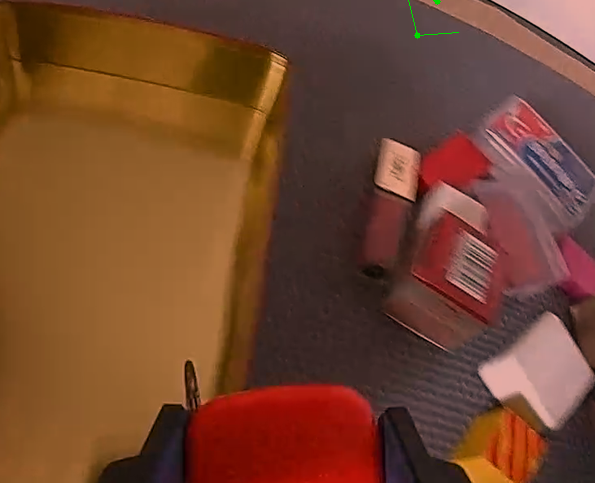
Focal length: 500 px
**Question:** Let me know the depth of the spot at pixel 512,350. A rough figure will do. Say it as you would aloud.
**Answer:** Twenty-four centimetres.

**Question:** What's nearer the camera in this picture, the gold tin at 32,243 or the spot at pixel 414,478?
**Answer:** The spot at pixel 414,478.

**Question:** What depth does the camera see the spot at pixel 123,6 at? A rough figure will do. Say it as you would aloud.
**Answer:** Thirty-two centimetres.

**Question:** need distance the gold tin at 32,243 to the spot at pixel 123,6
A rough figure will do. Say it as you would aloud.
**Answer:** Nineteen centimetres.

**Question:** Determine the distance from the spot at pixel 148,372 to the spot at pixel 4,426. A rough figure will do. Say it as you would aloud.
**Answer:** Seven centimetres.

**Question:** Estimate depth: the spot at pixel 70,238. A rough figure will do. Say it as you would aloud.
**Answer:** Twenty-three centimetres.

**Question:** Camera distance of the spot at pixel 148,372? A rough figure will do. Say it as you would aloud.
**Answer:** Twenty-one centimetres.

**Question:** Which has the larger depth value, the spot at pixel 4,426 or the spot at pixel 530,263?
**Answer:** The spot at pixel 530,263.

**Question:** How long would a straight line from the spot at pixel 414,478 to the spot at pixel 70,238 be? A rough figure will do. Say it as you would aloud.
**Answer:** Twenty centimetres.

